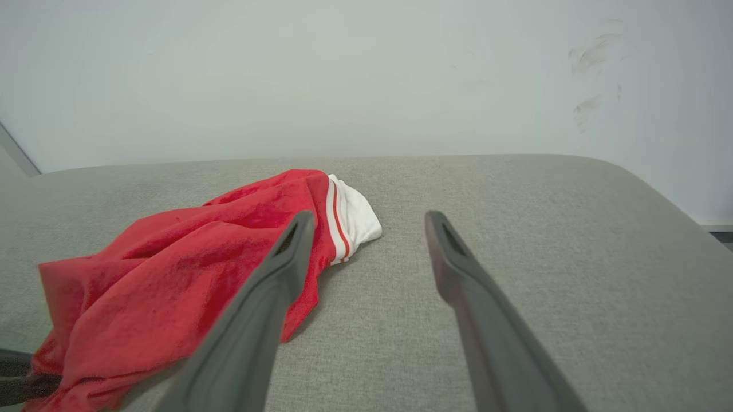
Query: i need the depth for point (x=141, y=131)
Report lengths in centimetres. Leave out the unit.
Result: 64.6
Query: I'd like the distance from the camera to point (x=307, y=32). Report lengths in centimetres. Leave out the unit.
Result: 49.7
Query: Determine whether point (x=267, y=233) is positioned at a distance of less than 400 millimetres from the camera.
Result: yep
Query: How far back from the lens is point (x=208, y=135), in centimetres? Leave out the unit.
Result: 63.6
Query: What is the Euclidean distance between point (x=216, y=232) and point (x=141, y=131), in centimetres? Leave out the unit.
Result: 63.7
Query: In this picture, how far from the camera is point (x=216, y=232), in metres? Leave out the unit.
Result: 0.209
